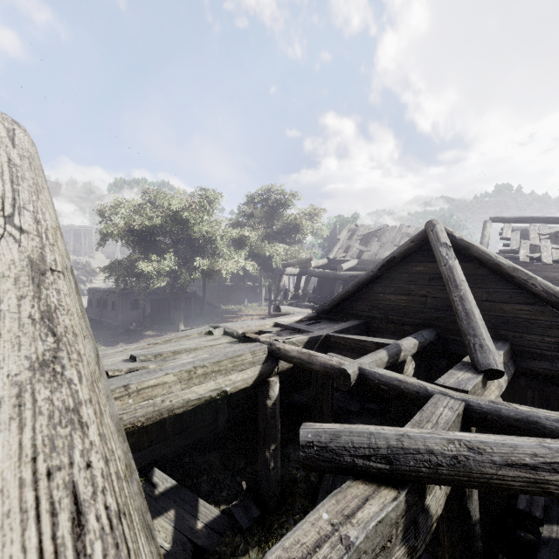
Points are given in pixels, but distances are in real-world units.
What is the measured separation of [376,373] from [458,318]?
235 cm

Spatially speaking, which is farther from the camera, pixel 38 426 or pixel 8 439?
pixel 38 426

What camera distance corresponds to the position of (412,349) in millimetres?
6863

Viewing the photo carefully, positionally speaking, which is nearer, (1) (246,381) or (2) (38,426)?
(2) (38,426)

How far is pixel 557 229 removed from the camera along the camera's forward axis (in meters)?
15.2

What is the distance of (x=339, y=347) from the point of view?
787 centimetres

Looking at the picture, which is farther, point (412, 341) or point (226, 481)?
point (226, 481)

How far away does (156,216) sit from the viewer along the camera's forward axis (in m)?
18.6

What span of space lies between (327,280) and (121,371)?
16.2 m

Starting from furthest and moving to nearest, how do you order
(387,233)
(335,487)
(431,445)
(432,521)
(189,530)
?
1. (387,233)
2. (335,487)
3. (189,530)
4. (432,521)
5. (431,445)

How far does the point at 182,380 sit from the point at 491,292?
790 centimetres

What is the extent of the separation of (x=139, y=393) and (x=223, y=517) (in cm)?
440

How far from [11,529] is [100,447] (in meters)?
0.19

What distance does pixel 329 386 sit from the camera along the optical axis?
829cm

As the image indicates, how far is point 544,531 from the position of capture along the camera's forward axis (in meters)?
5.29

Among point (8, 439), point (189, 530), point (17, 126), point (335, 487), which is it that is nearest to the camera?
point (8, 439)

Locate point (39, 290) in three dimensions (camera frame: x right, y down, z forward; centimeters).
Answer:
(-75, 3, 87)

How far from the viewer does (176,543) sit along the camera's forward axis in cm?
599

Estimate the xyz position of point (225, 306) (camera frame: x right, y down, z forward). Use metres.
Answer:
(-6.86, 3.40, 35.69)

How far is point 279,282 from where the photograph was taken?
19922 millimetres

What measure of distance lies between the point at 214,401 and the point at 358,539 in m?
7.55

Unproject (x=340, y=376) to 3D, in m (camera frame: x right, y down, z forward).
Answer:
(1.15, 1.83, 5.29)

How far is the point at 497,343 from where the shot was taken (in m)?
6.89
